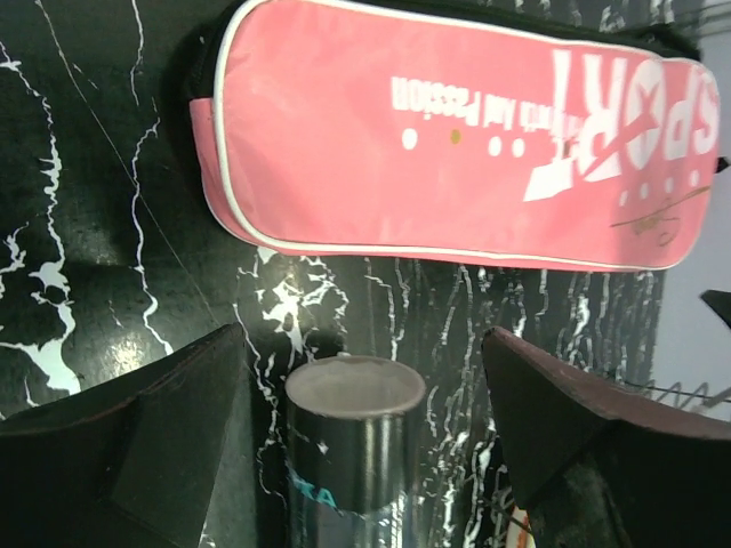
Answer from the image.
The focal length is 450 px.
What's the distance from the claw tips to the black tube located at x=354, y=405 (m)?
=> approx 0.061 metres
